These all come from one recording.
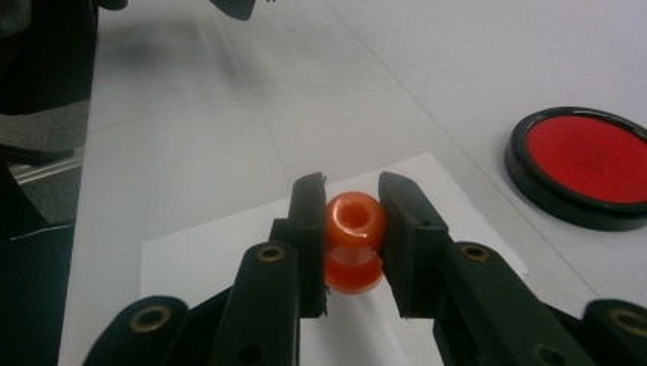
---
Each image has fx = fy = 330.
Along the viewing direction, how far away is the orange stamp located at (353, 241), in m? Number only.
0.08

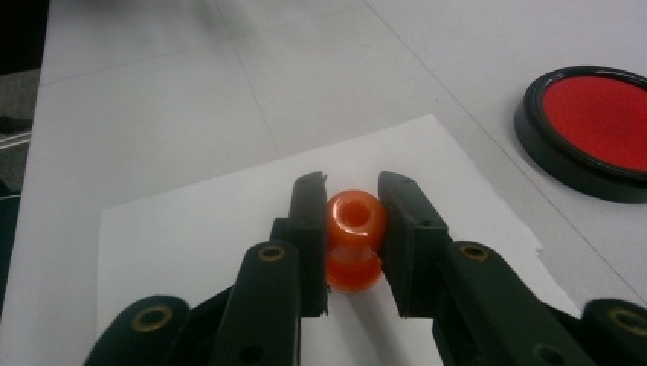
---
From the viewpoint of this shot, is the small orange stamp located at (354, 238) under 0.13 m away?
yes

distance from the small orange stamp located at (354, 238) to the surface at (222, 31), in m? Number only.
0.18

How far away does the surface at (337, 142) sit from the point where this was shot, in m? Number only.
0.15

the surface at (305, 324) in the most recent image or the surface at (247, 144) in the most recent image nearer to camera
surface at (305, 324) in the most recent image

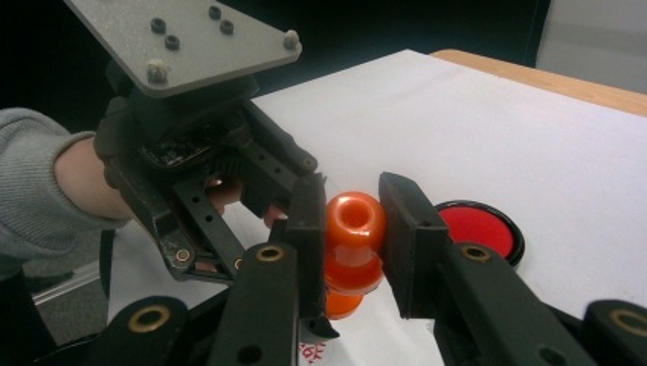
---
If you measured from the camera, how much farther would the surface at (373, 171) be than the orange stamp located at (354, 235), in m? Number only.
0.24

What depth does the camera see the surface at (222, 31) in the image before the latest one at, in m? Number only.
0.20

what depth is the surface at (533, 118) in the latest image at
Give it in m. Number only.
0.36

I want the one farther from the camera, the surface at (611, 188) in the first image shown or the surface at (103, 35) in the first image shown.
surface at (103, 35) in the first image shown

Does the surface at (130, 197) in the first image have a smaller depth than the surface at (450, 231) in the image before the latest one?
no

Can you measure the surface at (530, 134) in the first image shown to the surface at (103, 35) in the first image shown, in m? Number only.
0.34

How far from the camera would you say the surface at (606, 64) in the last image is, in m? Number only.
1.35

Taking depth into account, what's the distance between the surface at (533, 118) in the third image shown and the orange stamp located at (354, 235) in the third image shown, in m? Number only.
0.36

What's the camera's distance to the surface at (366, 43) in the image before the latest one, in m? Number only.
0.19

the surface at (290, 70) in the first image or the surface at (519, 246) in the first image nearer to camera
surface at (519, 246) in the first image

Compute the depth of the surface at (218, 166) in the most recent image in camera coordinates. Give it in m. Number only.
0.16

